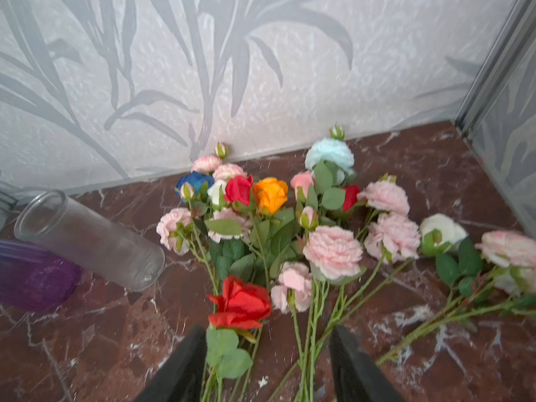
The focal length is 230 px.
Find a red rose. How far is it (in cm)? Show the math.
Position in the image: (238, 187)
Opposite edges: (236, 200), (241, 175)
Span in pixels = sqrt((241 - 236)**2 + (200 - 175)**2) = 25 px
True span ~ 3.8 cm
Depth = focal length * true span / span in pixels = 230 * 3.8 / 25 = 35.0 cm
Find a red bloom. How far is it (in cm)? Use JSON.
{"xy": [351, 191], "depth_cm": 38.0}
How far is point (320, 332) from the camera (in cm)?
33.2
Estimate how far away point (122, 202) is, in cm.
55.5
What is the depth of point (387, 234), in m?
0.327
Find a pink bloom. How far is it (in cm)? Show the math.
Position in the image: (333, 250)
Opposite edges: (319, 268), (352, 234)
Span in pixels = sqrt((352 - 319)**2 + (268 - 234)**2) = 47 px
True span ~ 6.3 cm
Depth = focal length * true span / span in pixels = 230 * 6.3 / 47 = 30.8 cm
